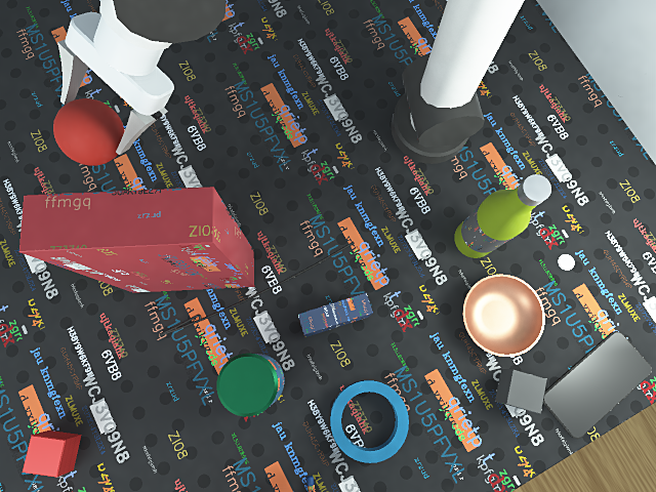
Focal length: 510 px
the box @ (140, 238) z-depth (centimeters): 46.8
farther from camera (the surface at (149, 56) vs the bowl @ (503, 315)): bowl @ (503, 315)
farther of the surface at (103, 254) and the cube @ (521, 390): cube @ (521, 390)
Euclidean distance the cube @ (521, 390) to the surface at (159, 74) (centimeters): 58.5
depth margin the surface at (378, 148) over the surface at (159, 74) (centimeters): 26.3
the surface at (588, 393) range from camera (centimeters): 71.1
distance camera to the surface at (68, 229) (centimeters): 46.9
